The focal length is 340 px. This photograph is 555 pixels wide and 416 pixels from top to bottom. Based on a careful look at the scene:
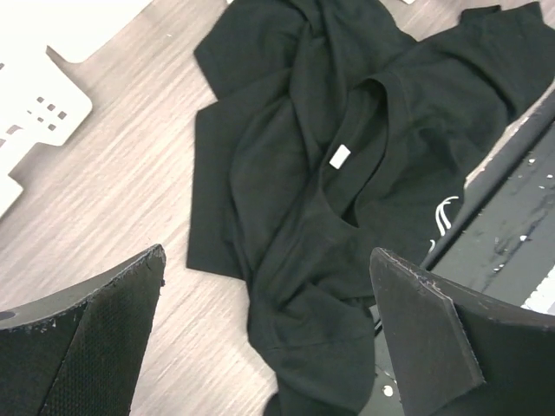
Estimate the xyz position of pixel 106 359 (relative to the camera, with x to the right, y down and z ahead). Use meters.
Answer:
(-0.049, 0.042, 0.095)

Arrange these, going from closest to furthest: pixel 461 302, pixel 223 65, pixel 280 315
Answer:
pixel 461 302
pixel 280 315
pixel 223 65

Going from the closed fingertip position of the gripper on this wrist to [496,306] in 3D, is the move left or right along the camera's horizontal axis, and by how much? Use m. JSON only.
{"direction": "right", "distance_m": 0.055}

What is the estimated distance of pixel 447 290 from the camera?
93 mm

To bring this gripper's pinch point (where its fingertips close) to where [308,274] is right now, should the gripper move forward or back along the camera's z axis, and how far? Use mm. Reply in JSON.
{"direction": "forward", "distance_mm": 230}

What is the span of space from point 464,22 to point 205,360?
1.717ft

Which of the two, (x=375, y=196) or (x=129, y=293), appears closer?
(x=129, y=293)

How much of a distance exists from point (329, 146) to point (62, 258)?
0.36 metres

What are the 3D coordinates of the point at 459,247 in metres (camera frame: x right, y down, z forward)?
(0.222, 0.046, 0.416)

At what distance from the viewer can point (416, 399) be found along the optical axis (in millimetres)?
104

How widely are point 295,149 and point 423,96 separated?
0.16 meters

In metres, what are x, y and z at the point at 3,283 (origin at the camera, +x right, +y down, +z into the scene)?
(-0.350, 0.094, 0.428)

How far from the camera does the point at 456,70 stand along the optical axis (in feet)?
1.33

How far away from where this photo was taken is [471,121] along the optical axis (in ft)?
1.32

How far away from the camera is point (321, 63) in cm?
42.6

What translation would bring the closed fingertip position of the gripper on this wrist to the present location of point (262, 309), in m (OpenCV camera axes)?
(-0.014, 0.089, 0.214)

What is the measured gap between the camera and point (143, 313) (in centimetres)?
12.4

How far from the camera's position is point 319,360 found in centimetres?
36.1

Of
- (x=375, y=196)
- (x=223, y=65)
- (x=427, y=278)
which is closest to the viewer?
(x=427, y=278)

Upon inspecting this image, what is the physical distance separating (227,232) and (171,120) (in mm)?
173

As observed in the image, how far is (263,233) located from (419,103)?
23.9cm

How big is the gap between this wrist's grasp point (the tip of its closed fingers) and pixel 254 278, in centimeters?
23.3

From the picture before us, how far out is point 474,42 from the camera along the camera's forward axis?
0.41 m

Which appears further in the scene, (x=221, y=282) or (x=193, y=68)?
(x=193, y=68)

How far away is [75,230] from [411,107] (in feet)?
1.46

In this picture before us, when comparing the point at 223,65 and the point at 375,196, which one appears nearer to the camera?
the point at 375,196

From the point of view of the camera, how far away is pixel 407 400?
0.367 feet
